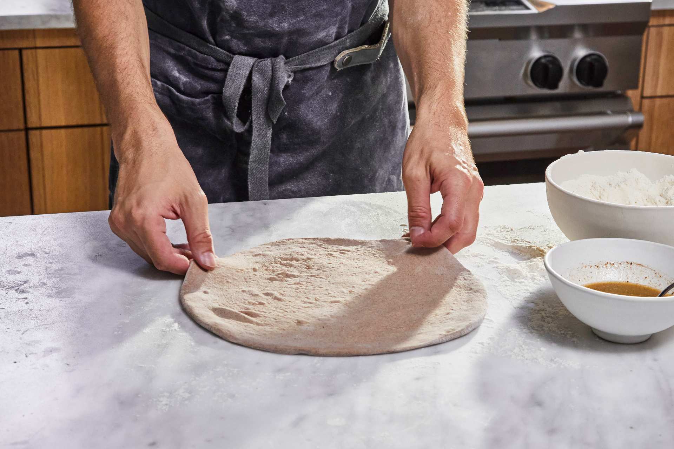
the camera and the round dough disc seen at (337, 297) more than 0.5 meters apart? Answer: yes
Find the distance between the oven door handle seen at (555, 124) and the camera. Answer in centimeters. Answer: Close to 205.6 centimeters.
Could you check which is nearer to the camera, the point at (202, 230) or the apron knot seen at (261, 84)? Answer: That would be the point at (202, 230).
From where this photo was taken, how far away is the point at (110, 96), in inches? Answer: It's roughly 46.0 inches from the lens.
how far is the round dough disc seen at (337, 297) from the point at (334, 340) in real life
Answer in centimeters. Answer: Somewhere around 7.7 centimeters.
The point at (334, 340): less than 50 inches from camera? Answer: yes
